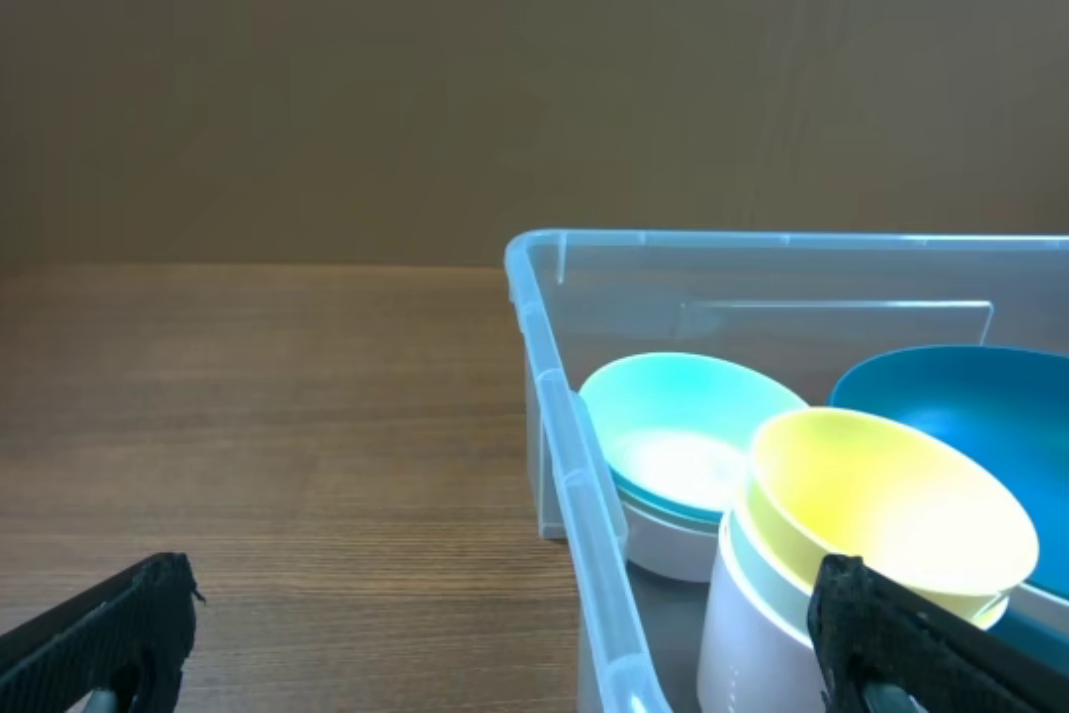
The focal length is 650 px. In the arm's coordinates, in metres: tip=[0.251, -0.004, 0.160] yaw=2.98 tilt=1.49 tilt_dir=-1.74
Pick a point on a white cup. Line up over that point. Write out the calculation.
White cup: pixel (741, 614)
Spot straight below the gripper: below the image
Error right in the image ≈ 0.075 m
Error up in the image ≈ 0.061 m
Image right, in the arm's axes = (cos(yaw), sin(yaw)) = (cos(2.98), sin(2.98)) = (-0.987, 0.161)
Image up, in the arm's axes = (-sin(yaw), cos(yaw)) = (-0.161, -0.987)
Move = error right × image right + error up × image up = 0.075 × (-0.987, 0.161) + 0.061 × (-0.161, -0.987) = (-0.084, -0.048) m
New position = tip + move = (0.251, -0.004) + (-0.084, -0.048) = (0.167, -0.052) m
Length of the move = √((-0.084)² + (-0.048)²) = 0.097 m
Already lined up (within 0.02 m)? 0.097 ≥ 0.02, so no
